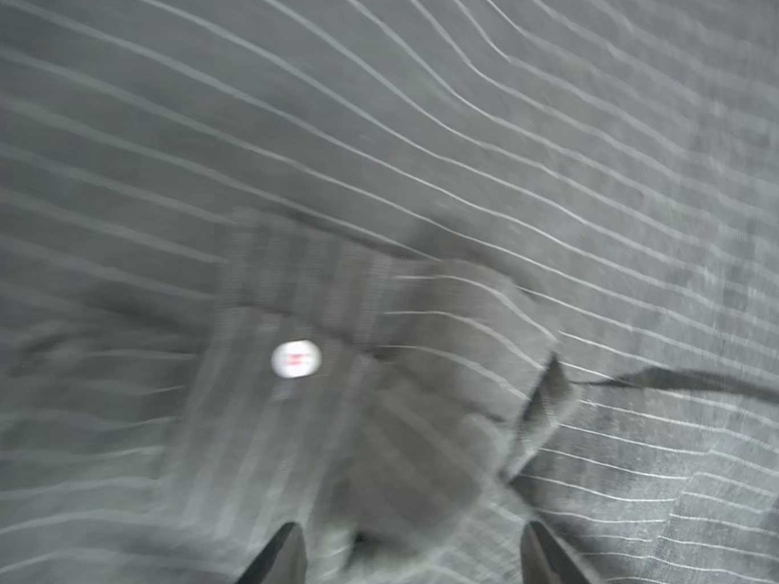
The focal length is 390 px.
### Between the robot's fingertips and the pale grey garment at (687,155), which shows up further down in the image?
The robot's fingertips

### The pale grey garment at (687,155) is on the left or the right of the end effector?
Right

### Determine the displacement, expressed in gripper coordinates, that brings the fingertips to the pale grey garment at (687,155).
0.128 m right, then 0.075 m up, then 0.127 m forward

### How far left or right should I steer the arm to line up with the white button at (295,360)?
0.041 m left

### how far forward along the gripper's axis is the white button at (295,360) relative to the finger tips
Around 0.059 m

